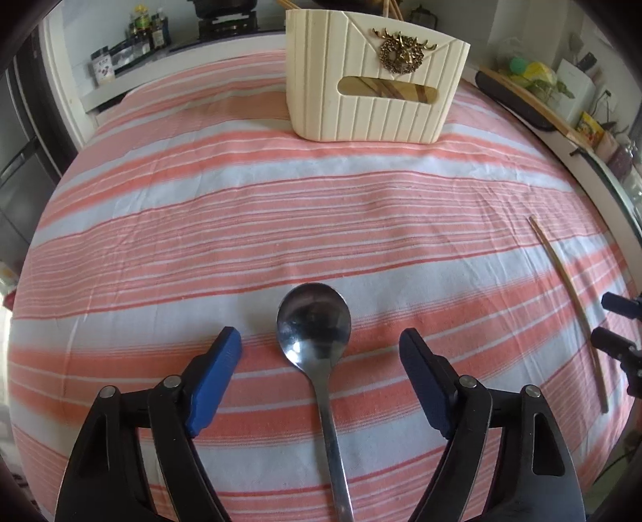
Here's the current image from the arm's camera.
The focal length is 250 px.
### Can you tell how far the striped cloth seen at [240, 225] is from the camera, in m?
0.153 meters.

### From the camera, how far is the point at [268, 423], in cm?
9.8 centimeters.

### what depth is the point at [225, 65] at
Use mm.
365 millimeters.

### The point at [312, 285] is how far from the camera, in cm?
10.9 centimeters.

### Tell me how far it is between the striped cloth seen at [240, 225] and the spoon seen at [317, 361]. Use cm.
9.6 centimeters.

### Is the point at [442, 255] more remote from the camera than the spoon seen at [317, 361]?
Yes.

